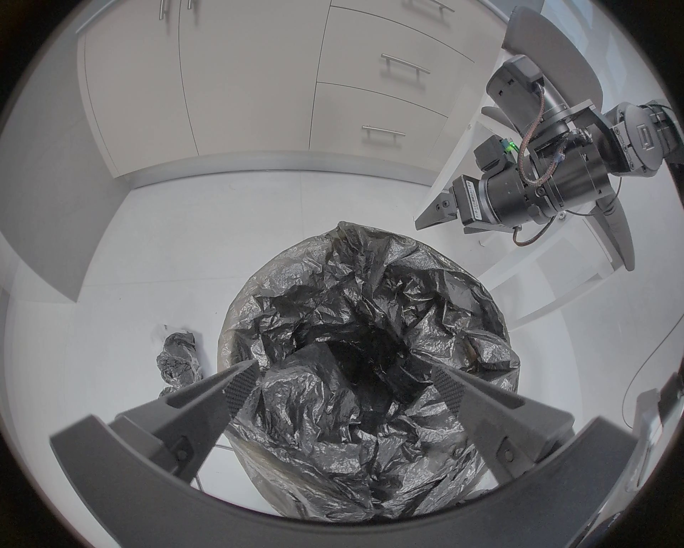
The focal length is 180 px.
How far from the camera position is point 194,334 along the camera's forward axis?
1.042 ft

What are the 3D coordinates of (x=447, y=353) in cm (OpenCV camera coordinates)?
(10.0, 7.5, 15.2)

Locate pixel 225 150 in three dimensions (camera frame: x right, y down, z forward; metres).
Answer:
(-0.379, -0.402, 0.468)

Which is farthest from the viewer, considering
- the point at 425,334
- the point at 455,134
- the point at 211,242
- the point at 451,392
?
the point at 455,134

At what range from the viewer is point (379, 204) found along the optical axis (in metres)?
0.64

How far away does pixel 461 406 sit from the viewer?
0.06 metres

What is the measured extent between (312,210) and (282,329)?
47.6cm

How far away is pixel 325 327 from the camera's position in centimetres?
18.4

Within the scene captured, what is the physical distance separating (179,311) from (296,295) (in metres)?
0.38

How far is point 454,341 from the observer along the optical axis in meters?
0.15

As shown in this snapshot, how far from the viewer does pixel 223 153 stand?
495mm

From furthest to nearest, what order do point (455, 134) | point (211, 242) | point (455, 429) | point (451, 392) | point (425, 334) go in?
point (455, 134), point (211, 242), point (425, 334), point (455, 429), point (451, 392)

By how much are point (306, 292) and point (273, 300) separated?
0.03 meters

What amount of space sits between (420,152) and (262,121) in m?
0.56

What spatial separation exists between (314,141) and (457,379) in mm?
670

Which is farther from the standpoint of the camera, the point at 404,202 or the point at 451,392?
the point at 404,202

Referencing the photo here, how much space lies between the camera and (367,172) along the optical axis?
709 millimetres

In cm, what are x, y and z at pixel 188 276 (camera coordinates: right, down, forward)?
(-38.0, 0.5, 37.4)

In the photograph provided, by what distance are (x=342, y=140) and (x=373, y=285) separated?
577 mm

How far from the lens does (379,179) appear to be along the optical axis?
0.72 meters

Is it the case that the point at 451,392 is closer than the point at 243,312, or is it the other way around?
the point at 451,392

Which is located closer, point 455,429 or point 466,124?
point 455,429

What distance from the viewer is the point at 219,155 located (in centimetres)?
49.5
